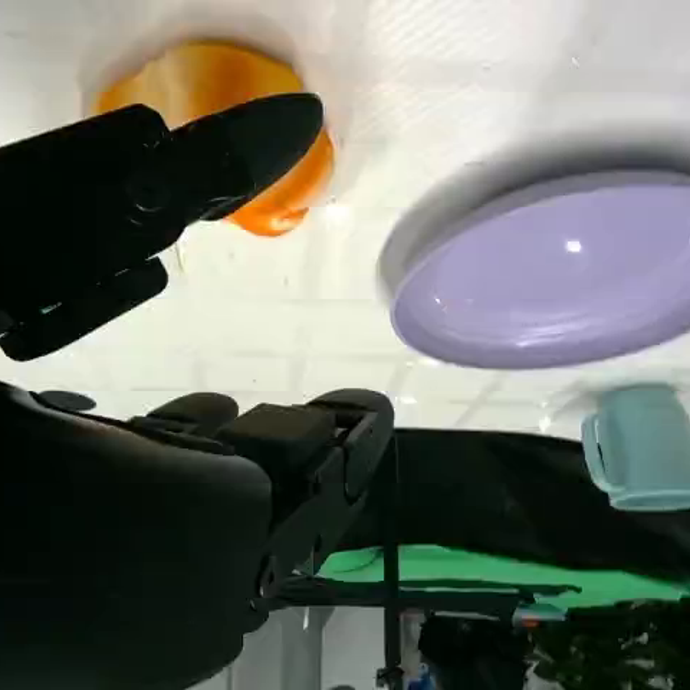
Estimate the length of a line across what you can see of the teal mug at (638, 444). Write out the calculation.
Real size ~ 11.4 cm
Opposite edges: (619, 390), (663, 511)
Size in pixels = sqrt((663 - 619)**2 + (511 - 390)**2) = 129 px
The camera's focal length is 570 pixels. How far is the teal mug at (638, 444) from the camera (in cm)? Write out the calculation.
Distance = focal length * real size / size in pixels = 570 * 11.4 / 129 = 50.4 cm
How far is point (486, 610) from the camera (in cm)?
144.2
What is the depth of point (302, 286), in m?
0.37
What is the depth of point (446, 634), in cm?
319.4
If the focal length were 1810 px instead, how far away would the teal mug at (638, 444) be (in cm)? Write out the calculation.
Distance = focal length * real size / size in pixels = 1810 * 11.4 / 129 = 160.0 cm
